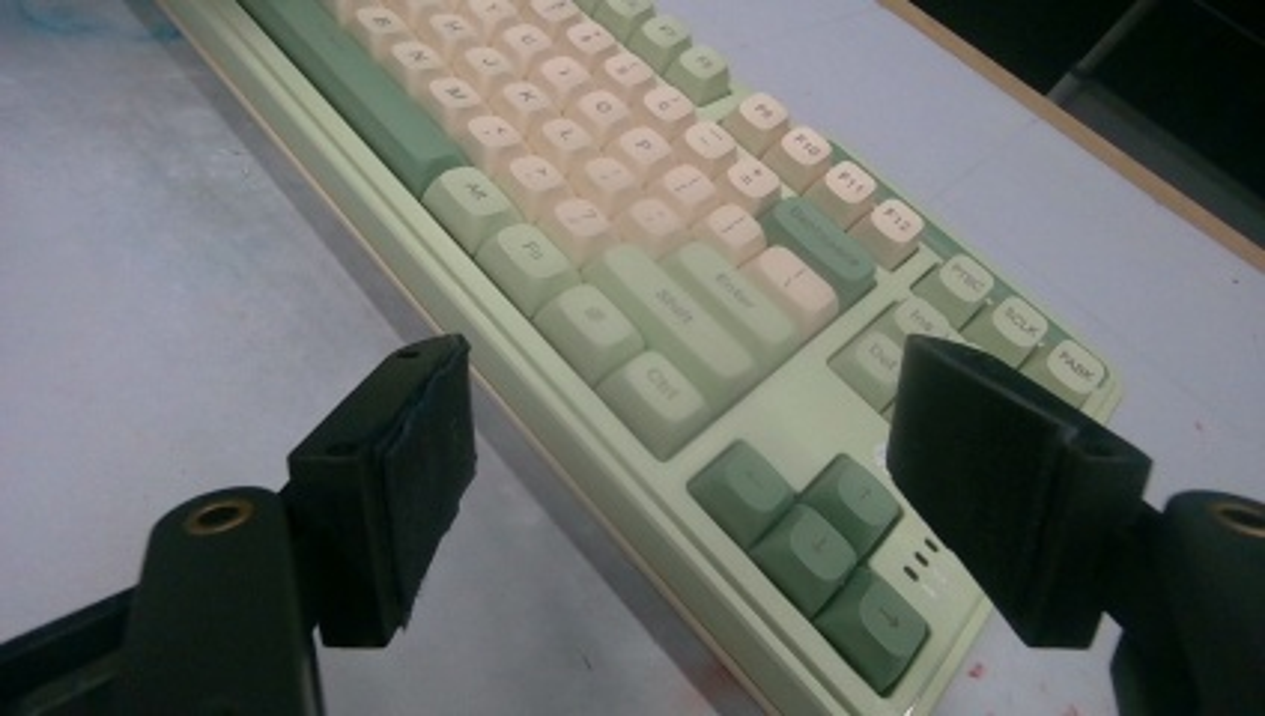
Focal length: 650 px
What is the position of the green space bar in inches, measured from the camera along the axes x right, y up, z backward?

(-2.8, 2.8, -7.0)

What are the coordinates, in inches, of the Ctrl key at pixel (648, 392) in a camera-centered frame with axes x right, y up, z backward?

(0.2, -0.3, -5.8)

